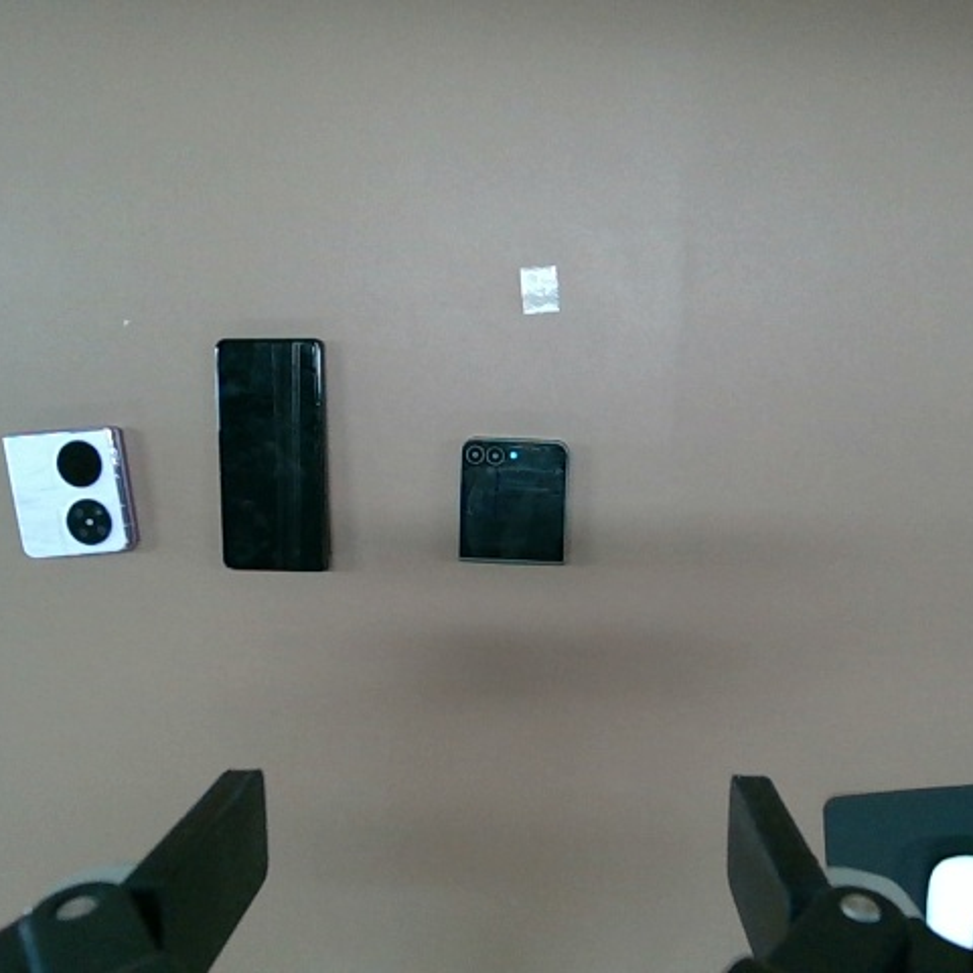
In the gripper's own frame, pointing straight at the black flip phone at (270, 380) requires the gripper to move up.
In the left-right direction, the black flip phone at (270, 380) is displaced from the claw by 17.6 centimetres left.
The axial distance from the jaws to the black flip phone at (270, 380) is 36.7 centimetres.
